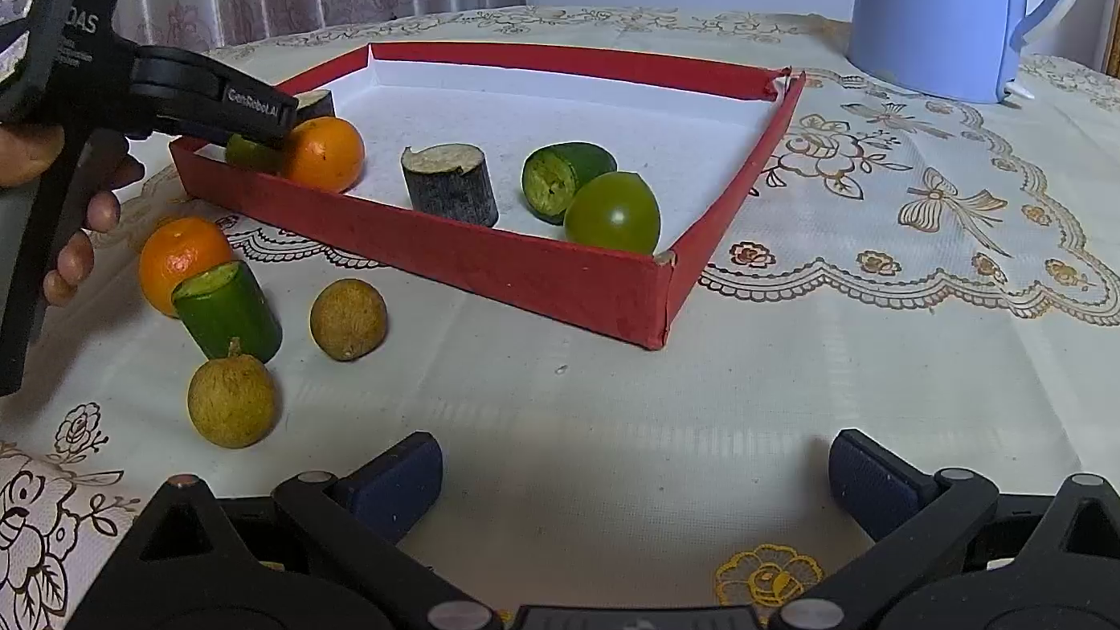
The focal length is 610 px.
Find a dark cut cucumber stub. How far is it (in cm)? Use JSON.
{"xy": [554, 172], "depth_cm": 23.6}
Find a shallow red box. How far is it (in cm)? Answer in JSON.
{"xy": [603, 292], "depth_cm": 18.2}
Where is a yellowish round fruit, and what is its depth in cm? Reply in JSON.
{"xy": [349, 313], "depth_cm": 17.7}
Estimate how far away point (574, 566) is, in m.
0.131
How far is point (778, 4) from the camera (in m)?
1.013
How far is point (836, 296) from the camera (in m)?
0.212
